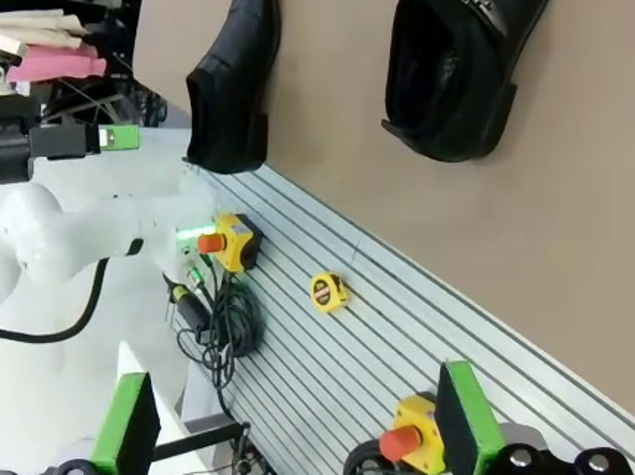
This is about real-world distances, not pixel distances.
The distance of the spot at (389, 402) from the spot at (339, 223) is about 0.272 m.
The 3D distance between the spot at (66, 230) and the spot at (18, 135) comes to 0.435 m.
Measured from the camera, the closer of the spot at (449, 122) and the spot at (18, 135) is the spot at (449, 122).
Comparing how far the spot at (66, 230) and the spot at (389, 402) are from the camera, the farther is the spot at (66, 230).
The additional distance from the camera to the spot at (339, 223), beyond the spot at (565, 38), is 0.425 m.
